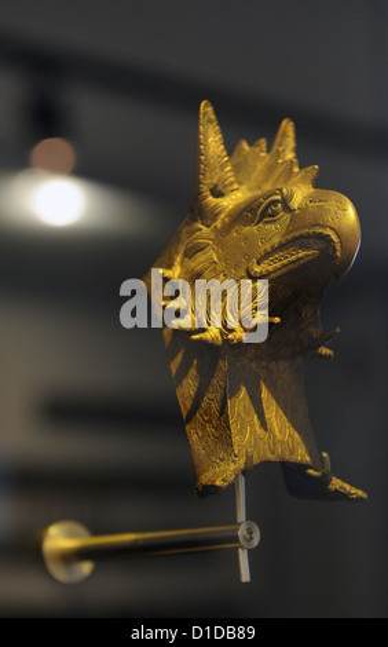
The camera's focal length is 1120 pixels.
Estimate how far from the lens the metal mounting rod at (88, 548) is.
About 0.290 m.
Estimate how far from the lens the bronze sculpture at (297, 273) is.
About 0.292 m.
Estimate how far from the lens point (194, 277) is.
About 0.302 m.
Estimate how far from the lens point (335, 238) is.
About 0.287 m.
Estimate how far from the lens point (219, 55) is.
About 0.364 m.
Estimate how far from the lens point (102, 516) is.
About 0.309 m.
